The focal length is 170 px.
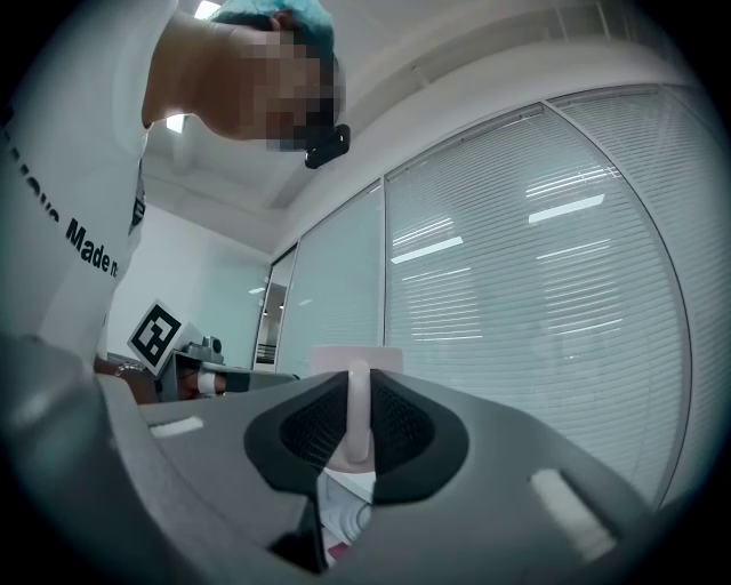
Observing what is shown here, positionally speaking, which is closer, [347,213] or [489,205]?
[489,205]

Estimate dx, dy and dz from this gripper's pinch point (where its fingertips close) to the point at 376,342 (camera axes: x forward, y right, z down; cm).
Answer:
(65.7, 5.6, 18.3)

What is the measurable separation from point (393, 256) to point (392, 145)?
1.104 meters

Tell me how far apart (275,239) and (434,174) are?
290.9 centimetres

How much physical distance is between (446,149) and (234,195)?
3405 millimetres

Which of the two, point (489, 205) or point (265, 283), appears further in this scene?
point (265, 283)

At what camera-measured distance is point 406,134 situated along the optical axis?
1.110 meters

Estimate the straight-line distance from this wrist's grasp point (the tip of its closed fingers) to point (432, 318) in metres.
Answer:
0.584

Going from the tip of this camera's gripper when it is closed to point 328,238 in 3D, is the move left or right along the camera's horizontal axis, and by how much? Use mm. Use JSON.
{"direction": "left", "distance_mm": 311}

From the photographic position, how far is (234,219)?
244.4cm

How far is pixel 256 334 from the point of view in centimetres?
234.3

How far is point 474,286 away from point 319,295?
1012 mm

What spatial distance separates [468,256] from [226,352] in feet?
9.703

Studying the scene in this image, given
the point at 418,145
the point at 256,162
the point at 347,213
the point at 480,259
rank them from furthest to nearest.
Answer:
1. the point at 256,162
2. the point at 347,213
3. the point at 418,145
4. the point at 480,259

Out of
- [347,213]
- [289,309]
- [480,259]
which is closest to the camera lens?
[480,259]

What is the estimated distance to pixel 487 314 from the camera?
0.498 meters

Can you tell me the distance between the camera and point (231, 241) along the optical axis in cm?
229.7

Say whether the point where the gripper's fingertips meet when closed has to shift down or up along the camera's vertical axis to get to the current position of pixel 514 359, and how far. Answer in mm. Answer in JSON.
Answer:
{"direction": "down", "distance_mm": 154}

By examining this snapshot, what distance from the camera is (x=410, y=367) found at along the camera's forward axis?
2.034 feet

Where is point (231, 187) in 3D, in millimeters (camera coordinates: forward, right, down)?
(2392, -2445, -1868)

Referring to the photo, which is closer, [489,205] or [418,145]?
[489,205]

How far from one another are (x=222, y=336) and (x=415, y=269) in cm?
270.5

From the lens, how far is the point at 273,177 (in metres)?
2.348

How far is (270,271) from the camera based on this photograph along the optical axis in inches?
104.54

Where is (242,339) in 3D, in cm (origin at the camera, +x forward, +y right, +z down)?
(219.6, -182.5, 73.6)

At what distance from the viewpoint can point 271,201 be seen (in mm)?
2796

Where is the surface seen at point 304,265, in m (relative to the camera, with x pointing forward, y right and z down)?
(1.621, -0.598, -0.242)
